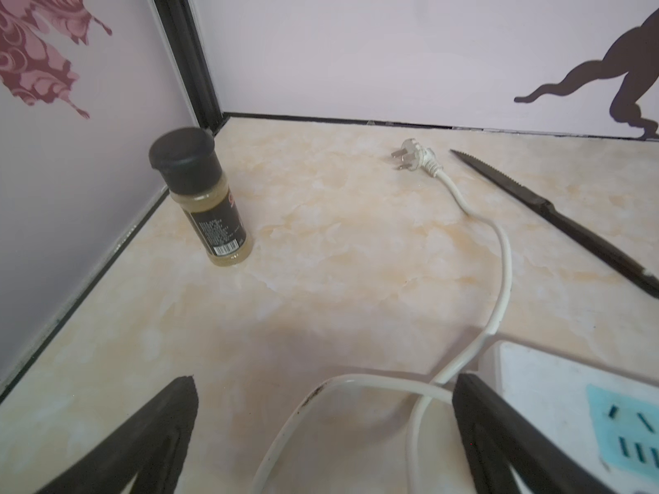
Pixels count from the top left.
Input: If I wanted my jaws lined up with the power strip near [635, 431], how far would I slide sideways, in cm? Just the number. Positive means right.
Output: 15.4
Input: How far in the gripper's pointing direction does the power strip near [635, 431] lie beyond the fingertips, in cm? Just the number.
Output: 1.8
